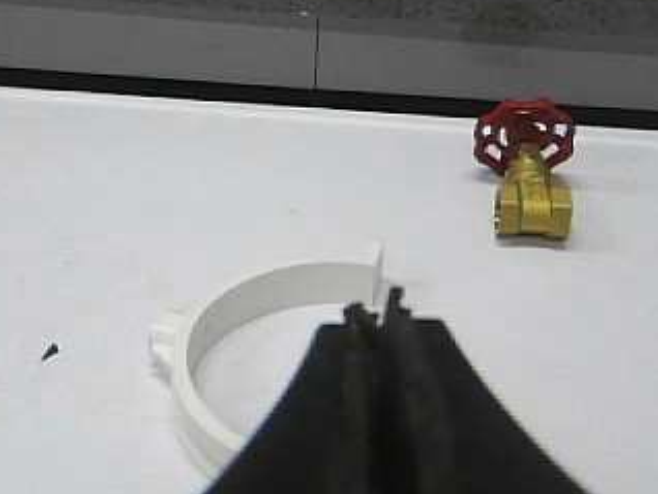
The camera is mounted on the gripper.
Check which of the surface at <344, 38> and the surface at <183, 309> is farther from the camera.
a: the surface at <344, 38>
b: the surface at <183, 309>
a

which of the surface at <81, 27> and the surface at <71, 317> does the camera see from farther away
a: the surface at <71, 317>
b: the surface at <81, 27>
b

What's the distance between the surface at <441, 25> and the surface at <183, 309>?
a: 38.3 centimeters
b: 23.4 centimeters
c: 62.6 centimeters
b

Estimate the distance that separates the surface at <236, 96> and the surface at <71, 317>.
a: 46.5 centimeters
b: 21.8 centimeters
b

